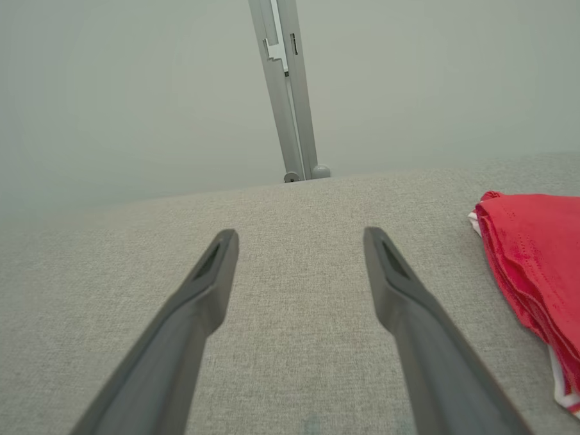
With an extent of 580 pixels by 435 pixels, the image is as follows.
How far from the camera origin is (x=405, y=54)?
21.76 inches

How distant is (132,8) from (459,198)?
24.06 inches

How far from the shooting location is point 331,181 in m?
0.399

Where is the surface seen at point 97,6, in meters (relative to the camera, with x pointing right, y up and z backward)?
(-0.343, 0.377, -0.544)

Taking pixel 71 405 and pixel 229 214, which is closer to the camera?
pixel 71 405

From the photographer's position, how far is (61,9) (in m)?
0.550

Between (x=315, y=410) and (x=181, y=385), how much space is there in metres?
0.135

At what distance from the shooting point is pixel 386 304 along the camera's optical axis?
87 mm

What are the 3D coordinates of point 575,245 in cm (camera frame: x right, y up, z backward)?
(18.2, -1.8, -19.8)

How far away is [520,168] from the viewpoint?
347 millimetres

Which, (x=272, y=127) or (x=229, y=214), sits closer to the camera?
(x=229, y=214)

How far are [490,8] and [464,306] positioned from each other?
538mm

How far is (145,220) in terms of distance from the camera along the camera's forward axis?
0.383 meters

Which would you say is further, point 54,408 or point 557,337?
point 54,408

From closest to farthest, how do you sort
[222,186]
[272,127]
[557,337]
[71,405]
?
[557,337], [71,405], [272,127], [222,186]

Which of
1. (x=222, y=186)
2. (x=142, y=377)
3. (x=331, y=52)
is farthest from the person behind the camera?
(x=222, y=186)

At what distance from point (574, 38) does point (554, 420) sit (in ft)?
2.101

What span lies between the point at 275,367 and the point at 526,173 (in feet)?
1.073

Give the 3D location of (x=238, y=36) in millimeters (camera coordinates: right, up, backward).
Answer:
(-91, 324, -558)

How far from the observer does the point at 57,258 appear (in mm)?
342

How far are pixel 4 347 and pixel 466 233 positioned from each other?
1.275ft

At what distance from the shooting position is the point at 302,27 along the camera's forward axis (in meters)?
0.546

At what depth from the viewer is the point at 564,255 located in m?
0.195
